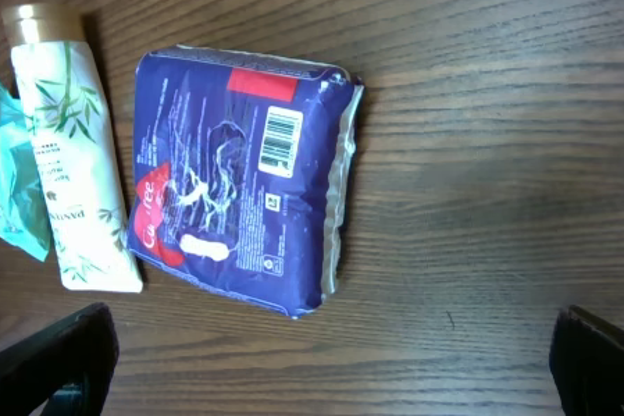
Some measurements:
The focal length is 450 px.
If I'm looking through this camera, how far away is the teal pouch at [9, 209] in cm? Round it.
=> 35
The gripper needs to line up with the teal pouch at [9, 209]; what side-to-side move does that take in cm? Round it. Positive means left.
=> 25
Quick sanity check: is the barcode at [284, 118] closer than 20 centimeters to the end effector tips?
=> yes
